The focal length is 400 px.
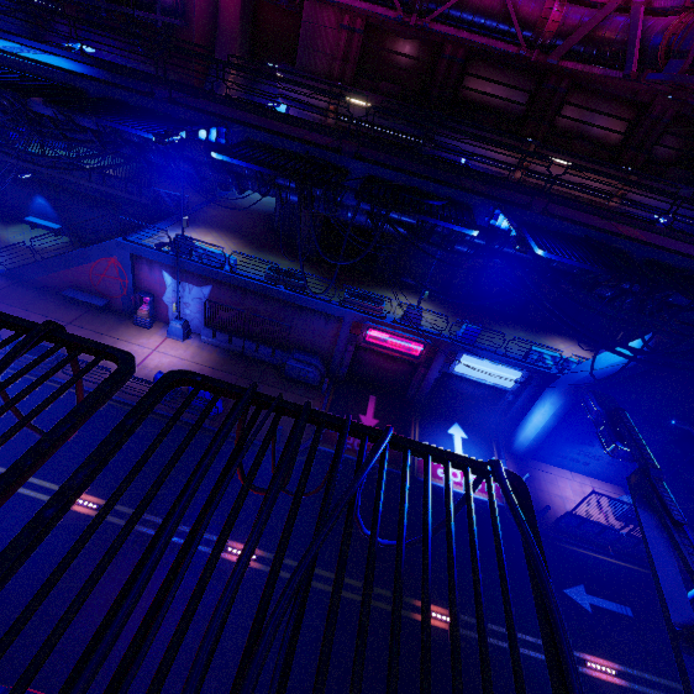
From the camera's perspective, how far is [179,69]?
92.6 ft

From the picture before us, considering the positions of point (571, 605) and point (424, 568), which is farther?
point (571, 605)

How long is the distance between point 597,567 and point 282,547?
69.5ft

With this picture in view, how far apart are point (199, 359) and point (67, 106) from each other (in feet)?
46.4

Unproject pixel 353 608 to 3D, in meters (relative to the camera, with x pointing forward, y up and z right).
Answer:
(13.70, -9.32, 0.22)

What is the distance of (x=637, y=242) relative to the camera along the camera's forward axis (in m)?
10.8

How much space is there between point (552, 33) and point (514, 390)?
15.5 meters

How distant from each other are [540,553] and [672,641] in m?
0.79

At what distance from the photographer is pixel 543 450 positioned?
70.6ft

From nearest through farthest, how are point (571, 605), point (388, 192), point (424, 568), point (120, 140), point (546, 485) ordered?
point (424, 568) → point (388, 192) → point (120, 140) → point (571, 605) → point (546, 485)

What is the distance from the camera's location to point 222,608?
180cm

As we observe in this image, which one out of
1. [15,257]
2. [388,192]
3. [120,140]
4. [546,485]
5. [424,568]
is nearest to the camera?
[424,568]

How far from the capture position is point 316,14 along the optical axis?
2001 centimetres

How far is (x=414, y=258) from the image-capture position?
83.3 ft

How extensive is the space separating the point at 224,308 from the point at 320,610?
51.4ft

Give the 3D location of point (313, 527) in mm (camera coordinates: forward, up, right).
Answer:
(15727, -7373, -1402)

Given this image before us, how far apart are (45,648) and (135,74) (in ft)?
56.8

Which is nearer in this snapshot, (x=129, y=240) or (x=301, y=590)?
(x=301, y=590)

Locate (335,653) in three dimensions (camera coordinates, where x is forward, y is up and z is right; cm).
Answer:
(1245, -1000, -40)

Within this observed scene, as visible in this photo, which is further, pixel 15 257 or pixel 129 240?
pixel 15 257

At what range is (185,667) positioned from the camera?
11198mm

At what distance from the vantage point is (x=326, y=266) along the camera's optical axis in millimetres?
25396

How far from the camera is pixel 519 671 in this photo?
78.4 inches
